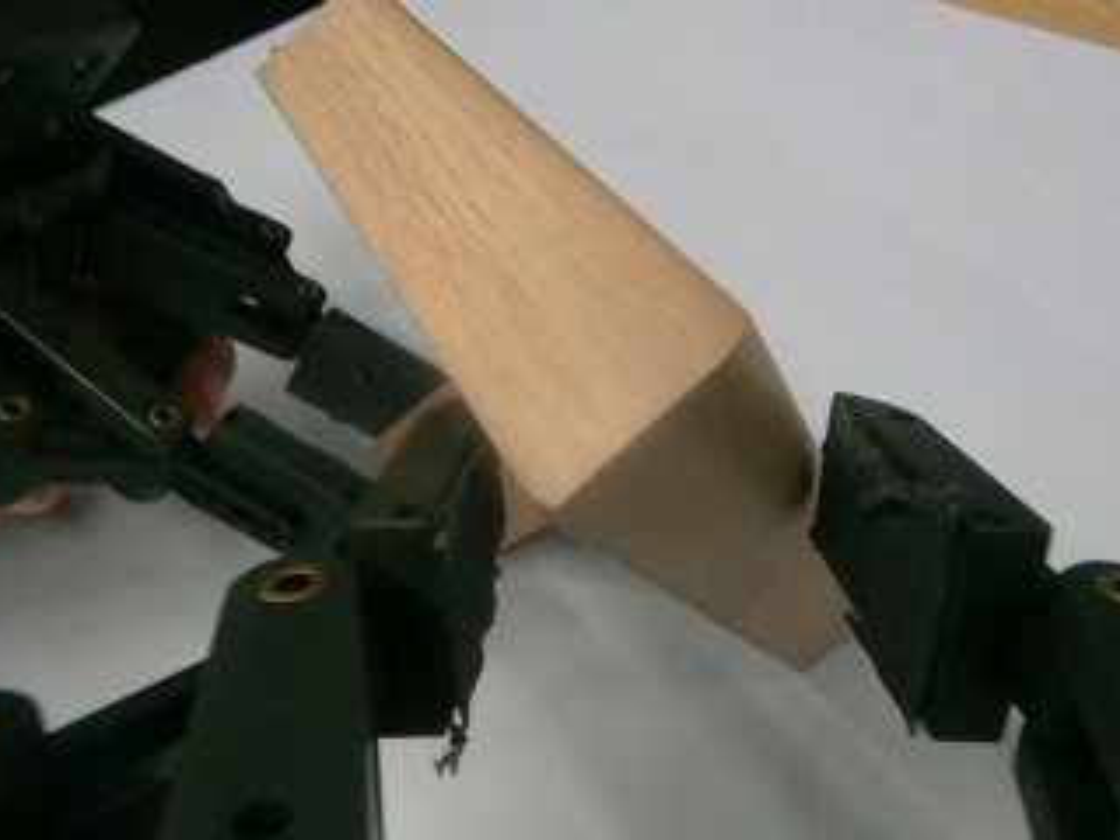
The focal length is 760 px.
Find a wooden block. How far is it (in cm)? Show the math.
Position in the image: (600, 351)
Opposite edges: (470, 400), (685, 257)
Size in the image = √((685 − 470)² + (400 − 257)²) = 258 px
Actual size ≈ 2.7 cm
Distance = focal length × actual size / size in the image = 760 × 2.7 / 258 = 8.0 cm
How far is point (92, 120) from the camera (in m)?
0.173
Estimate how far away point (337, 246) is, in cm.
29.6
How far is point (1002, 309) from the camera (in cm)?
22.7
